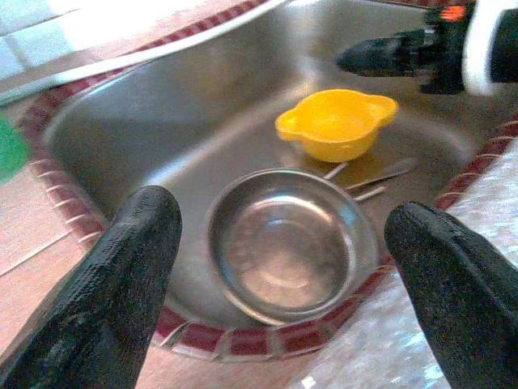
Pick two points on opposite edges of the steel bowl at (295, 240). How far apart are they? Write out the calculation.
True span ≈ 15.8 cm
Edges: (214, 270), (364, 216)
Span in pixels = √((364 − 214)² + (270 − 216)²) = 159 px
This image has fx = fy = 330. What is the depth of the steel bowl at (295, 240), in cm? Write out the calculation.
Depth = focal length × true span ÷ span in pixels = 330 × 15.8 ÷ 159 = 32.8 cm
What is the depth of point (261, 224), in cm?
36.0
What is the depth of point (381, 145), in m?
0.426
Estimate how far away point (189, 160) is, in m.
0.437
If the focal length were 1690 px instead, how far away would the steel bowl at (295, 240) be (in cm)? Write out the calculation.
Depth = focal length × true span ÷ span in pixels = 1690 × 15.8 ÷ 159 = 167.9 cm
